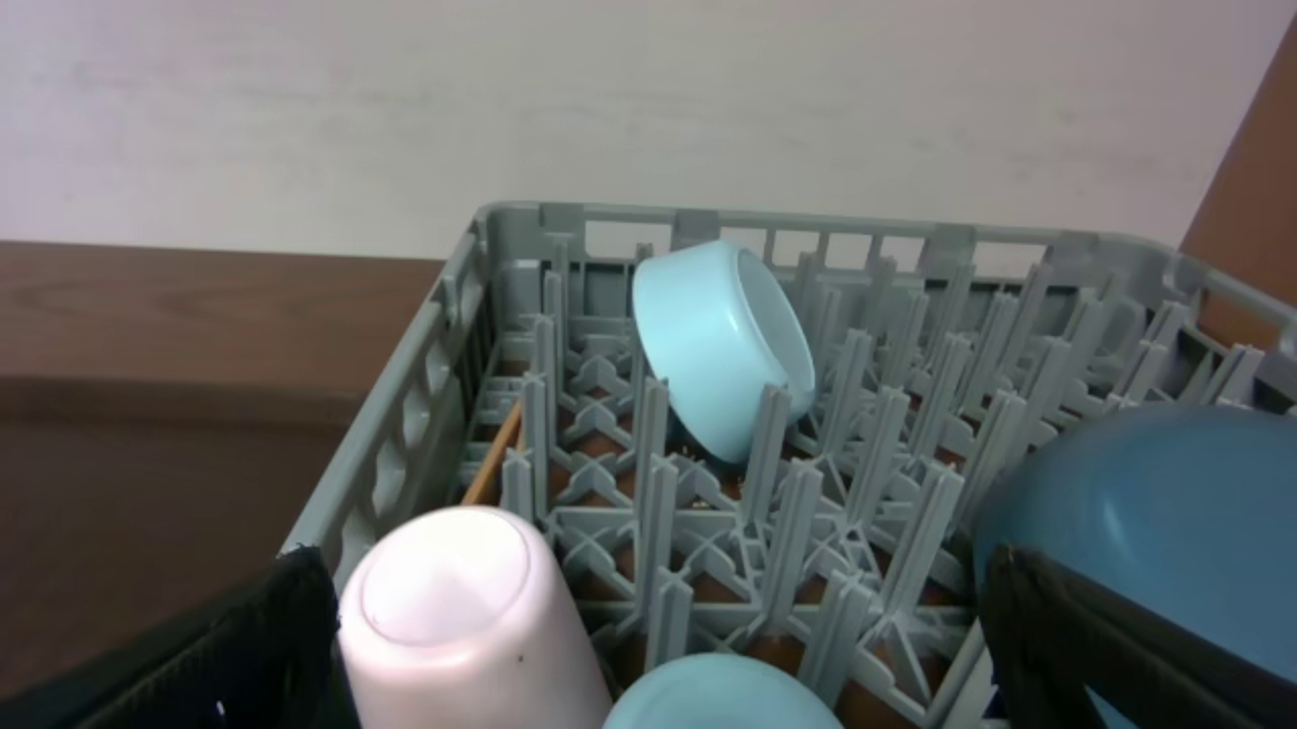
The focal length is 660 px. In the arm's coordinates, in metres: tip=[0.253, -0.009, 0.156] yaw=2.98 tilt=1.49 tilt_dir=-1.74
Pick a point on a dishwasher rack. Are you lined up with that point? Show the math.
Dishwasher rack: pixel (436, 375)
Where the gripper would land if lowered vertically: below the image
Gap right in the image ≈ -0.097 m
Gap up in the image ≈ 0.209 m
Image right, in the arm's axes = (cos(yaw), sin(yaw)) = (cos(2.98), sin(2.98)) = (-0.987, 0.161)
Image up, in the arm's axes = (-sin(yaw), cos(yaw)) = (-0.161, -0.987)
Move = gap right × image right + gap up × image up = -0.097 × (-0.987, 0.161) + 0.209 × (-0.161, -0.987) = (0.062, -0.222) m
Target = tip + move = (0.253, -0.009) + (0.062, -0.222) = (0.315, -0.231) m
Distance to move = √(0.062² + (-0.222)²) = 0.230 m
Lined up (within 0.02 m)? 0.230 ≥ 0.02, so no
